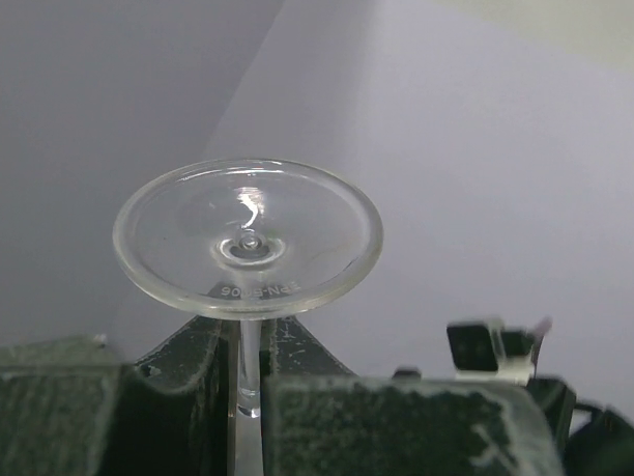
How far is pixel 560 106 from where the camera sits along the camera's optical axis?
0.662 meters

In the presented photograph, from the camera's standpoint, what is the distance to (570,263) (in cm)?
63.9

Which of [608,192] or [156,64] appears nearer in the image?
[608,192]

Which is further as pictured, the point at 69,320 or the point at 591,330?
the point at 69,320

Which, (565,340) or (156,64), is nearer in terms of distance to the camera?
(565,340)

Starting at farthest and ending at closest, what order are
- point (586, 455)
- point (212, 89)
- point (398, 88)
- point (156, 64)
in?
1. point (212, 89)
2. point (398, 88)
3. point (156, 64)
4. point (586, 455)

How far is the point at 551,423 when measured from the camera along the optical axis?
0.275 m

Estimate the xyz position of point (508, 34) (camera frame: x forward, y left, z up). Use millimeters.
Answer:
(694, -284, 304)

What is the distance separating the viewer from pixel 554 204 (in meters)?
0.653

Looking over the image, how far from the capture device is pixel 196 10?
27.39 inches

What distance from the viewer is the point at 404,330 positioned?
71.1 centimetres

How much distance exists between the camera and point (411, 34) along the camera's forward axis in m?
0.742

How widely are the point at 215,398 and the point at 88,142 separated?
709mm

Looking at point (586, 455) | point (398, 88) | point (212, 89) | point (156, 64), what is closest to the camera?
point (586, 455)

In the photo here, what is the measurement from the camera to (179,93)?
0.760m

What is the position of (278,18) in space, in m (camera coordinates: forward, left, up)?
(0.833, 0.074, 0.412)

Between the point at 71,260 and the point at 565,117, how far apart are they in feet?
2.680

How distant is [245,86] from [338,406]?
88.4 centimetres

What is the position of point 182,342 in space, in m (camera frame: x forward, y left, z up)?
(0.091, 0.028, -0.022)

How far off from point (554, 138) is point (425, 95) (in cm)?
19.6

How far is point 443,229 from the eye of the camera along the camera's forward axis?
70.3cm

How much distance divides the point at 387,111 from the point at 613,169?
0.324m

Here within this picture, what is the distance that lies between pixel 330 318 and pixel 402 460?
73.6cm
